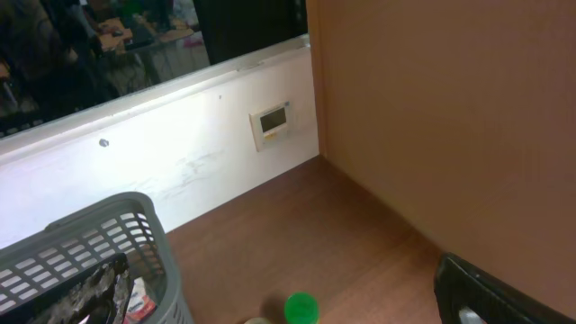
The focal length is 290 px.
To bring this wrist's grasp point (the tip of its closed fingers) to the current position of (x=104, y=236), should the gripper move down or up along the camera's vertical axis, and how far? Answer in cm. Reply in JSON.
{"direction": "down", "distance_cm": 11.8}

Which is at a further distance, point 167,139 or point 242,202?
point 242,202

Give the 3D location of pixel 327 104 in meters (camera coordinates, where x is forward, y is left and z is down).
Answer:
(0.881, -0.126, -0.169)

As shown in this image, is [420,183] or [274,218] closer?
[420,183]

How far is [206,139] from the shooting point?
2.505 ft

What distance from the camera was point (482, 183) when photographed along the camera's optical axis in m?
0.544

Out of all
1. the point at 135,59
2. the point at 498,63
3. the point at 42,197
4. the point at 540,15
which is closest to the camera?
the point at 540,15

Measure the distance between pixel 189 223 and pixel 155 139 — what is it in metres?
0.294

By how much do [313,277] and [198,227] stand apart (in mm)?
366

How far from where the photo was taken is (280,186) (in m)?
0.942

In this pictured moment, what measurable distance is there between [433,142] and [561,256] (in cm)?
27.5

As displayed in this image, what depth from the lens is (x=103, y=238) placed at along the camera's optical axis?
1.955ft

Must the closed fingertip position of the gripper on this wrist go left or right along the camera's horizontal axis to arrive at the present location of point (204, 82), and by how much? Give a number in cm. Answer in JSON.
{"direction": "left", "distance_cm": 19.3}

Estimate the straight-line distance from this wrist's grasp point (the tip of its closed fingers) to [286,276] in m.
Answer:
0.654

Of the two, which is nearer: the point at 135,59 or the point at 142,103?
the point at 142,103

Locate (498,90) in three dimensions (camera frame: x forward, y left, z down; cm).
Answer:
(45.3, -33.3, -11.0)

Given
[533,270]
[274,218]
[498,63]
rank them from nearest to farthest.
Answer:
[498,63], [533,270], [274,218]

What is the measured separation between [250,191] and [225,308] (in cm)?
36.9

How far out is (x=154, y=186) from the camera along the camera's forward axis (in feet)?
2.458

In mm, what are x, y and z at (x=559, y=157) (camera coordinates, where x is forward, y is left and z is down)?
(421, -399, -4)

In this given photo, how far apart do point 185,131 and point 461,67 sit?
59.7cm

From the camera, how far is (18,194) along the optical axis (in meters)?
0.589

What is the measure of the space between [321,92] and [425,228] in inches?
18.41

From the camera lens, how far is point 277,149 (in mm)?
920

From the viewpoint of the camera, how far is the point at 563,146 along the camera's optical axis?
1.347ft

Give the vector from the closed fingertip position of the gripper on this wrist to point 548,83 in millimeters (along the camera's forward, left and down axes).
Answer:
(300, -359, -141)

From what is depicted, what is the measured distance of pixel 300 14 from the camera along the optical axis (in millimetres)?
821
